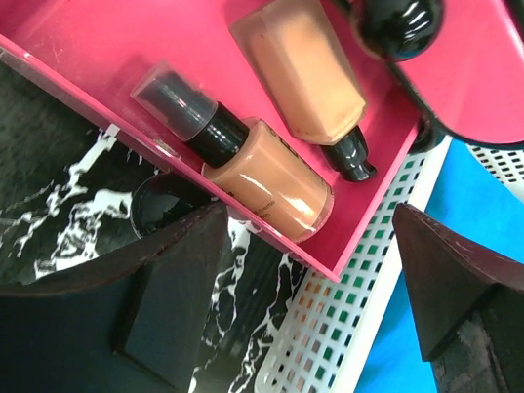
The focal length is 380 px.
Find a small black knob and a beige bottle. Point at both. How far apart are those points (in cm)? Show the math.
Small black knob: pixel (395, 15), depth ≈ 11.5 cm
Beige bottle: pixel (250, 164), depth ≈ 15.3 cm
Offset in the image plane ≈ 6.8 cm
Depth offset = 15.3 - 11.5 = 3.8 cm
Distance = √(offset in the image plane² + depth offset²) = √(6.8² + 3.8²) = 7.8 cm
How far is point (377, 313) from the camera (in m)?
0.188
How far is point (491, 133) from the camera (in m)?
0.168
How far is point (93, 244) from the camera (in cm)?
20.1
